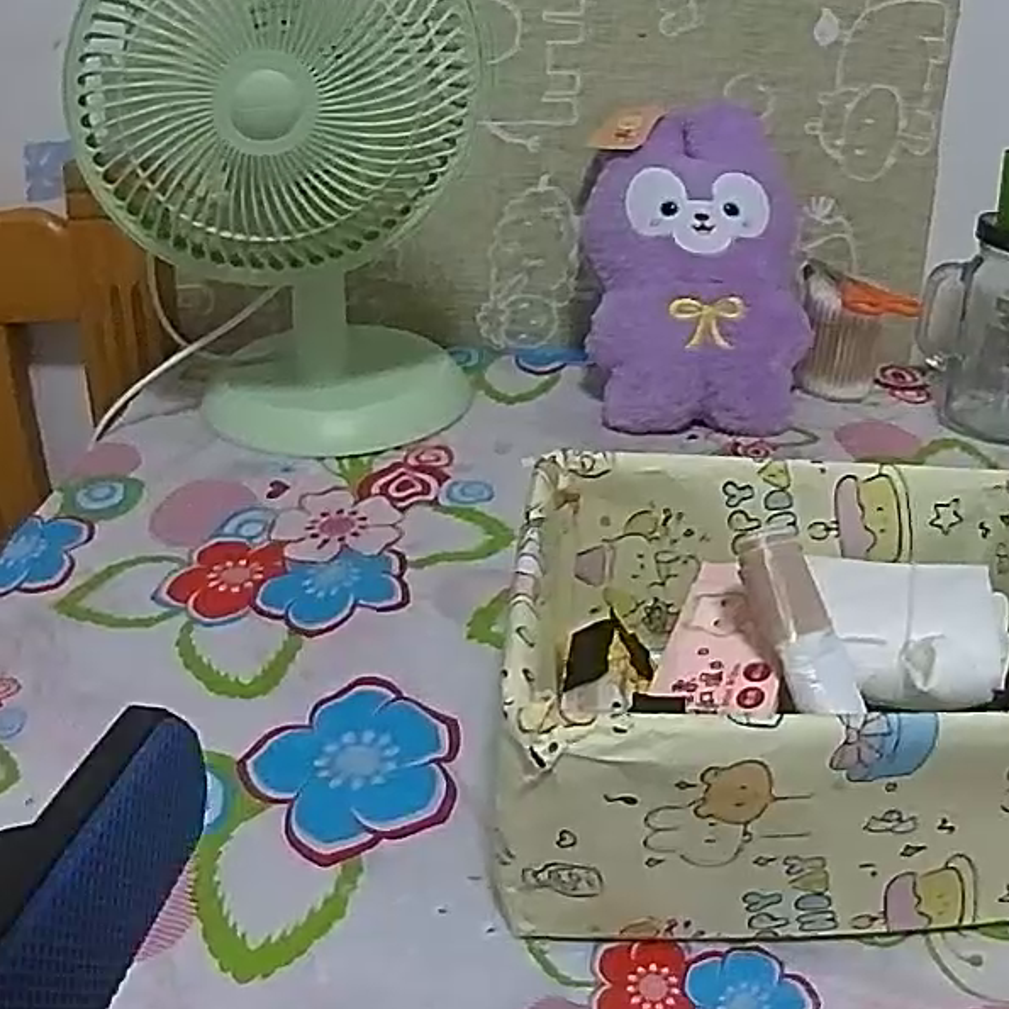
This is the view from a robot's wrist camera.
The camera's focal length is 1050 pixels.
If the gripper drifted off the green fan at pixel (277,48) and ended up over the purple plush toy at pixel (691,224), which way did it drift, right or left?
right
In a mirror-image copy of this photo, is the purple plush toy at pixel (691,224) to the left or right of the green fan at pixel (277,48)?
left
